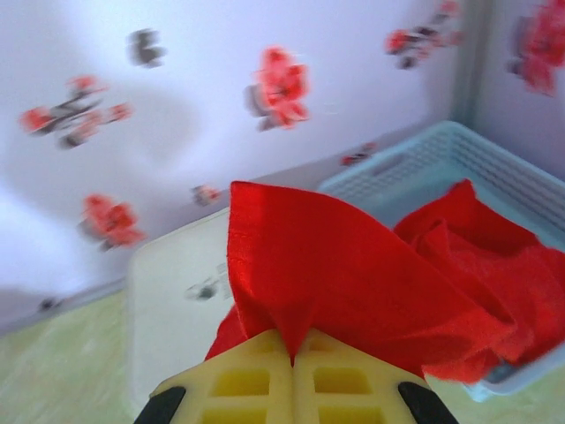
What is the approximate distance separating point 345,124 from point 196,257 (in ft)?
0.988

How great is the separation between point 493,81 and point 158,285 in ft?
1.828

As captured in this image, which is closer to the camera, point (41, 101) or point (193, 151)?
point (41, 101)

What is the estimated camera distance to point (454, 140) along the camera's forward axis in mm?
551

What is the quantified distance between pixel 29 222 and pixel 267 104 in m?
0.393

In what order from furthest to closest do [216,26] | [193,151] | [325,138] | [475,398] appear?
[325,138] > [193,151] > [216,26] > [475,398]

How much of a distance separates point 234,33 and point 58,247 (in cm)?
43.0

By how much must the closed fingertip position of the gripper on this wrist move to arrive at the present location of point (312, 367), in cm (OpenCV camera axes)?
(0.4, -0.5, -2.3)

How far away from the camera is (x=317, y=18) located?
425 mm

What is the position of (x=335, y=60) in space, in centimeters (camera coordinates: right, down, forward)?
(6.8, -20.7, 46.6)

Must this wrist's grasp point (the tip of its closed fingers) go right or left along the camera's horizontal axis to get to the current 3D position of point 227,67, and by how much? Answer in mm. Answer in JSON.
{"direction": "left", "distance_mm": 75}

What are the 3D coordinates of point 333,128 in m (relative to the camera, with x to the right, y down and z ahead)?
(0.075, -0.131, 0.537)

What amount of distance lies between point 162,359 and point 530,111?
1.836 ft

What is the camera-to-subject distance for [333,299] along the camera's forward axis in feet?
0.306

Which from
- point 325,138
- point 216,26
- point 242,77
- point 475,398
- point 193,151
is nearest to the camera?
point 475,398

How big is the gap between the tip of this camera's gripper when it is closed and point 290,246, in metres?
0.027

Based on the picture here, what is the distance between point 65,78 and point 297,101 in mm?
290

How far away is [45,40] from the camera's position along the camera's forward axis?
0.371 meters

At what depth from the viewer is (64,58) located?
386mm

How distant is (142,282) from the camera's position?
0.470 m

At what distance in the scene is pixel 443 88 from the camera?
0.539 m

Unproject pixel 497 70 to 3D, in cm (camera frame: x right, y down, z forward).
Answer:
(30.2, -20.2, 48.3)

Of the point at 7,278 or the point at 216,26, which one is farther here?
the point at 7,278

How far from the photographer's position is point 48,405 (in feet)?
1.578

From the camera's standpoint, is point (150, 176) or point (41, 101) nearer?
point (41, 101)

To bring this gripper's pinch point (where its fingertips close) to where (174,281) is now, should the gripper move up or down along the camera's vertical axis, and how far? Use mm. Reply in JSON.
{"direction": "down", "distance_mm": 55}

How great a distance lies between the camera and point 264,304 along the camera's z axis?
9.0 cm
